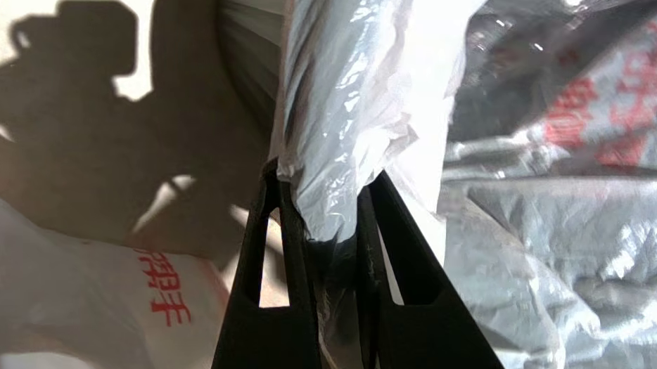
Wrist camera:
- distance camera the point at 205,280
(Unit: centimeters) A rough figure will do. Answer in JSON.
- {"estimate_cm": 36}
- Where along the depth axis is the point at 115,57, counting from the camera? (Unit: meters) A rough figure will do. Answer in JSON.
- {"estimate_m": 0.32}
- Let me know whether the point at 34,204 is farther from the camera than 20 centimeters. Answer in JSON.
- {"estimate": true}
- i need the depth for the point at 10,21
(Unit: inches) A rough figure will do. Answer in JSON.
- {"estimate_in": 11}
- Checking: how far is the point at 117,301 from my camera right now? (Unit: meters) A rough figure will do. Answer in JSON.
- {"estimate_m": 0.30}
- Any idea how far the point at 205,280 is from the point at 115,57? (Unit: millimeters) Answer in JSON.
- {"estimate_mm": 183}
